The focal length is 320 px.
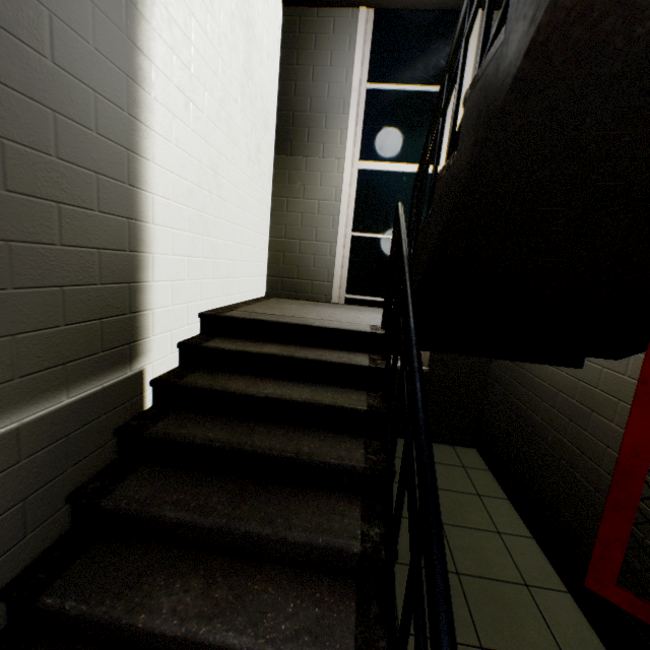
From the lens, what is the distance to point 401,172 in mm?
4082

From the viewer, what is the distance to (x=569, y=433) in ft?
8.48

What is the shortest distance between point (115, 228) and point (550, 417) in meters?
3.49

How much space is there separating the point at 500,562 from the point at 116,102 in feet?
12.9

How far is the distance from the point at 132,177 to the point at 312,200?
2654 millimetres

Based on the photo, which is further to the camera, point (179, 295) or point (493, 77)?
point (179, 295)

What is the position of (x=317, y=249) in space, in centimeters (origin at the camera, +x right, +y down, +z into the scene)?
(-10, -97, 416)

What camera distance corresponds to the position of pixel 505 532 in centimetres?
292

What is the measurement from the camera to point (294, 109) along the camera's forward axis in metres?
3.93

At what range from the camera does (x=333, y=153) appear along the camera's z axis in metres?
3.96

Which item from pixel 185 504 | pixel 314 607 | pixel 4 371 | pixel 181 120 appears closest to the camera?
pixel 4 371

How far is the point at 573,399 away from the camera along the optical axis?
2.58 m

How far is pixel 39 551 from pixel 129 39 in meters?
2.36

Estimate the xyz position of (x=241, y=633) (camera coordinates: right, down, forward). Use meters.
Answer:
(-0.30, 1.10, 1.16)

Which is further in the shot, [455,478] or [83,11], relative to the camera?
[455,478]

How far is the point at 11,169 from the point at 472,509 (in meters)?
4.02

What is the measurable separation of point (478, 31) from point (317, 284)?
131 inches

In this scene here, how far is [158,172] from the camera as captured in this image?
1.89 m

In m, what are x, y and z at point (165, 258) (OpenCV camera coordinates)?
(-1.00, -0.42, 2.04)

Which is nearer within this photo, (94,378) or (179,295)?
(94,378)

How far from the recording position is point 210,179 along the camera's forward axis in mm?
2510

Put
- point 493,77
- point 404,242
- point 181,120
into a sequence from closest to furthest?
point 493,77 → point 404,242 → point 181,120

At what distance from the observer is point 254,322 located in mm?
2504
